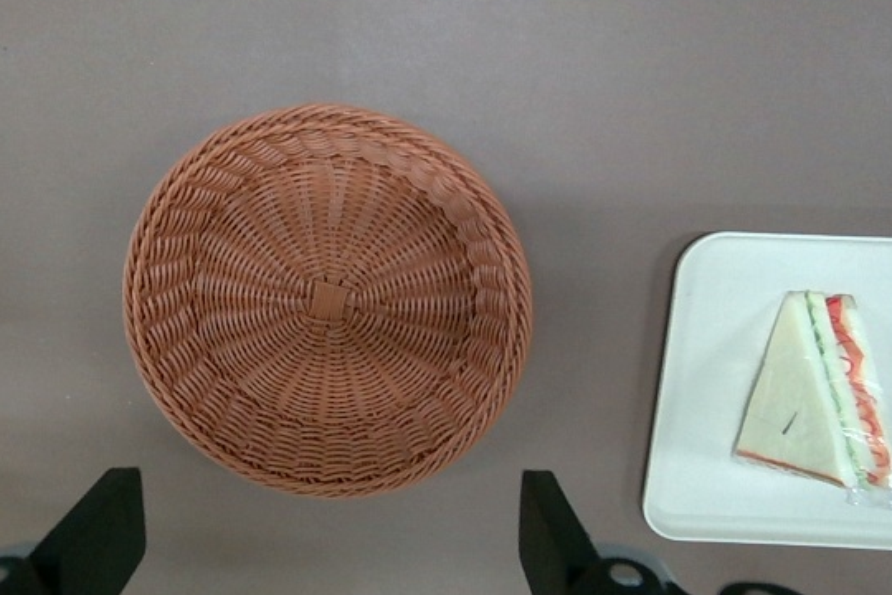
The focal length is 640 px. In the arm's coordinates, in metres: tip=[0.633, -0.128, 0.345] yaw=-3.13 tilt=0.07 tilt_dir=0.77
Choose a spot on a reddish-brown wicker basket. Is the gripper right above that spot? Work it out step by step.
Reddish-brown wicker basket: at (327, 298)
Where the gripper would land: (386, 251)
Error right in the picture ≈ -0.046 m
Error up in the picture ≈ -0.036 m
Picture right, in the arm's axes = (cos(yaw), sin(yaw)) = (cos(-3.13), sin(-3.13)) = (-1.000, -0.012)
Picture up, in the arm's axes = (-sin(yaw), cos(yaw)) = (0.012, -1.000)
Move = error right × picture right + error up × picture up = -0.046 × (-1.000, -0.012) + (-0.036) × (0.012, -1.000) = (0.046, 0.037) m
Target = tip + move = (0.633, -0.128) + (0.046, 0.037) = (0.679, -0.091) m
Distance to move = √(0.046² + 0.037²) = 0.059 m
Lined up (within 0.02 m)? 0.059 ≥ 0.02, so no
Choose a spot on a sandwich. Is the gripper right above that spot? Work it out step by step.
Sandwich: at (818, 399)
Where the gripper would land: (386, 251)
Error right in the picture ≈ 0.302 m
Error up in the picture ≈ -0.098 m
Picture right, in the arm's axes = (cos(yaw), sin(yaw)) = (cos(-3.13), sin(-3.13)) = (-1.000, -0.012)
Picture up, in the arm's axes = (-sin(yaw), cos(yaw)) = (0.012, -1.000)
Move = error right × picture right + error up × picture up = 0.302 × (-1.000, -0.012) + (-0.098) × (0.012, -1.000) = (-0.303, 0.094) m
Target = tip + move = (0.633, -0.128) + (-0.303, 0.094) = (0.330, -0.034) m
Distance to move = √((-0.303)² + 0.094²) = 0.317 m
Lined up (within 0.02 m)? 0.317 ≥ 0.02, so no
